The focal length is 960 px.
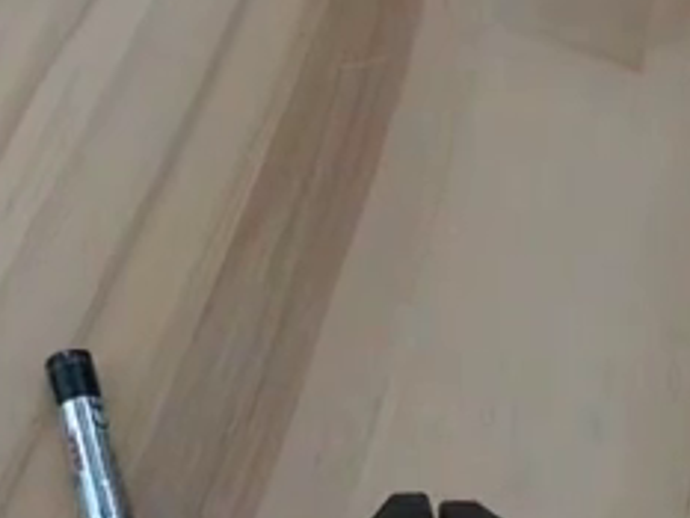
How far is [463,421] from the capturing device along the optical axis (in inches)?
8.66

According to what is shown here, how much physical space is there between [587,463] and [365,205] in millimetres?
85

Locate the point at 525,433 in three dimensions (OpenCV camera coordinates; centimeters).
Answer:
(4.2, 4.1, 22.1)

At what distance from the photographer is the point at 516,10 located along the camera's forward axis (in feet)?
0.963

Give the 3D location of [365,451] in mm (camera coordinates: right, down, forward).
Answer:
(5, 43, 213)

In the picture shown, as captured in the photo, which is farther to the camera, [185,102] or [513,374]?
[185,102]

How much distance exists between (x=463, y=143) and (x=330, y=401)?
3.37 inches

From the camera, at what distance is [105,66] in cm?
26.0

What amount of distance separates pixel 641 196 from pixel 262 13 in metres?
0.116

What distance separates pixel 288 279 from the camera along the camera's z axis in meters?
0.233

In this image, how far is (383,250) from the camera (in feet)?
0.794

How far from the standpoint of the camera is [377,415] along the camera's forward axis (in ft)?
0.715

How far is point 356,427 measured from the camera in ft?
0.707

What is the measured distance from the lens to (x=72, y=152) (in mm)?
244

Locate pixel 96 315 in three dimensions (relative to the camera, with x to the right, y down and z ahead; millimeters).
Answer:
(-57, 13, 221)

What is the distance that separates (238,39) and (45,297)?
0.093 metres

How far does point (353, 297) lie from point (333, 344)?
14 mm

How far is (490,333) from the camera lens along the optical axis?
234mm
